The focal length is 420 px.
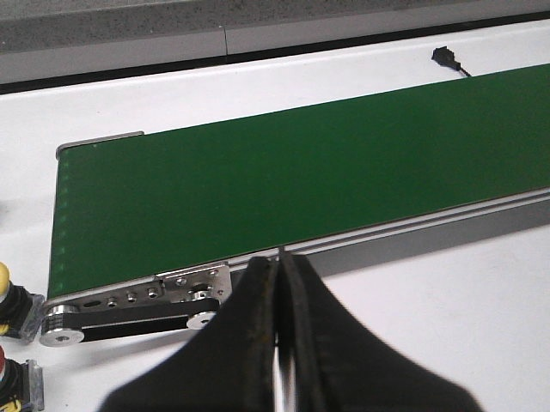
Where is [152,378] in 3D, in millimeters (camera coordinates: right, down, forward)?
(-18, 28, 62)

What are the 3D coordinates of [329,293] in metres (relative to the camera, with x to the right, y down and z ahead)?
(0.012, 0.024, 0.095)

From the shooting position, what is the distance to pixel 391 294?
0.37 meters

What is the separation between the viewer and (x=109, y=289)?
0.30 m

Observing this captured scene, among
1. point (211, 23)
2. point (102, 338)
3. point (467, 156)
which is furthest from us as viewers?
point (211, 23)

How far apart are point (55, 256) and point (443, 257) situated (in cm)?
32.9

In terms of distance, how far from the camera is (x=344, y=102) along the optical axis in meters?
0.42

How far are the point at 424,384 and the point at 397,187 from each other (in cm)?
30.8

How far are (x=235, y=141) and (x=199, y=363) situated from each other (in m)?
0.34

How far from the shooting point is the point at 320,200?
1.147ft

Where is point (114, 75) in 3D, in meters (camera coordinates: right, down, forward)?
(-0.212, -0.148, 0.559)

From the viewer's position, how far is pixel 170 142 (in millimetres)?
392

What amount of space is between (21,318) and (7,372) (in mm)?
56

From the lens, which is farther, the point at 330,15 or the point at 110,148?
the point at 330,15

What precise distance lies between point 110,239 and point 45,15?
0.30m

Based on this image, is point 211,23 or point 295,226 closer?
point 295,226

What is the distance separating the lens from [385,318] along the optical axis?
1.174 ft

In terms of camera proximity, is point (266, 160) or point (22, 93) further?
point (22, 93)

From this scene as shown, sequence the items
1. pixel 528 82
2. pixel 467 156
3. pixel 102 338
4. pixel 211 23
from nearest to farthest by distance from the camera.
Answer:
pixel 102 338
pixel 467 156
pixel 528 82
pixel 211 23

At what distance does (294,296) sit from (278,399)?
0.18m

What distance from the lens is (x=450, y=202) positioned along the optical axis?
0.35 metres

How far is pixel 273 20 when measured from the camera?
54.2 centimetres

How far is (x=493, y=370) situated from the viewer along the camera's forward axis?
0.33 metres
